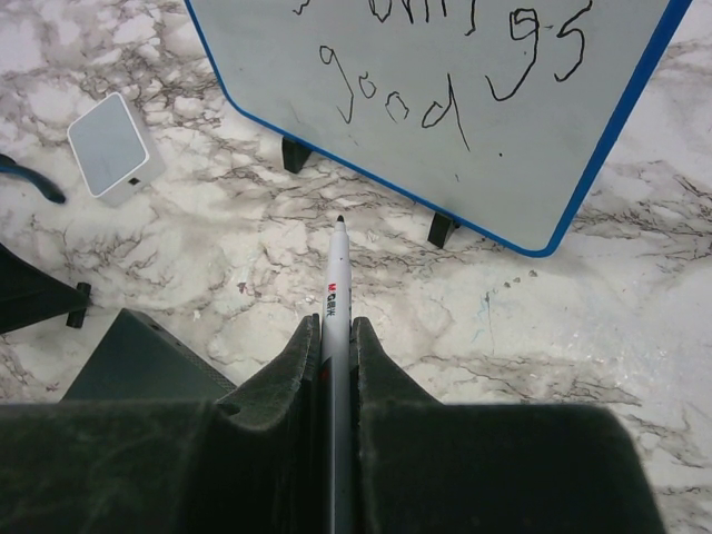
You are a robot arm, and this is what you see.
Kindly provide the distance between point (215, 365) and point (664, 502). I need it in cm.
Roughly 31.2 cm in a straight line.

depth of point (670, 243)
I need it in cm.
28.3 cm or so.

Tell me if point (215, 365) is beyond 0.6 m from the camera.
no

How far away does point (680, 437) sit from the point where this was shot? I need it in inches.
It's roughly 10.0 in from the lens.

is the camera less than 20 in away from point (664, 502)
yes

